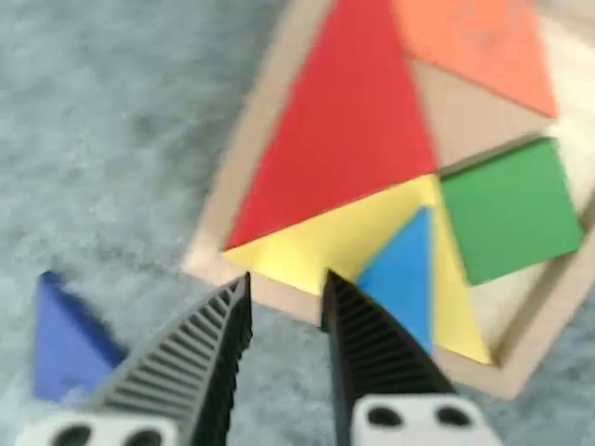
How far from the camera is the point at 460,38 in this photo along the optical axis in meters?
0.116

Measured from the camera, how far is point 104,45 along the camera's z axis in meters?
0.128

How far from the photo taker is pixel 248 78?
5.11 inches

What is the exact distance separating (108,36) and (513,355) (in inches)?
6.50

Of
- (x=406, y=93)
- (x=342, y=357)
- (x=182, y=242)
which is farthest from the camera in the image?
(x=182, y=242)

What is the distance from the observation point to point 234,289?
11.4 centimetres

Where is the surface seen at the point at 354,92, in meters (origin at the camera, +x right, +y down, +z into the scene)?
(0.017, -0.038, 0.120)

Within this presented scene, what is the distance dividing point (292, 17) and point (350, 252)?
7.0 centimetres

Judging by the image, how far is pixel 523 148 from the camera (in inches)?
4.89

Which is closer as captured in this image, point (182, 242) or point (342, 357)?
point (342, 357)

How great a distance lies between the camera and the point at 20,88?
0.434 ft

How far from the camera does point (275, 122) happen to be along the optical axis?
0.123 metres

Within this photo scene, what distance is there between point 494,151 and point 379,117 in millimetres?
36

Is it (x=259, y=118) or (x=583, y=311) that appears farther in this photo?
(x=583, y=311)

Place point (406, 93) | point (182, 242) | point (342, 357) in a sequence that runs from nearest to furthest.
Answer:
1. point (342, 357)
2. point (406, 93)
3. point (182, 242)

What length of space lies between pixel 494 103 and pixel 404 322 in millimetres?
71

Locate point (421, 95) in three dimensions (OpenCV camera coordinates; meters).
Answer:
(0.036, -0.037, 0.120)

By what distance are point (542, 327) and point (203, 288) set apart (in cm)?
11.5

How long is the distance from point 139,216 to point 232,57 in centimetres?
6.0

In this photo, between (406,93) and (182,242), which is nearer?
(406,93)

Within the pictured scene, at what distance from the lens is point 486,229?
12.9 cm

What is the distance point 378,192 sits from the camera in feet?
0.417

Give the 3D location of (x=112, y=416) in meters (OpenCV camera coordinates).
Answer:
(-0.031, 0.033, 0.072)
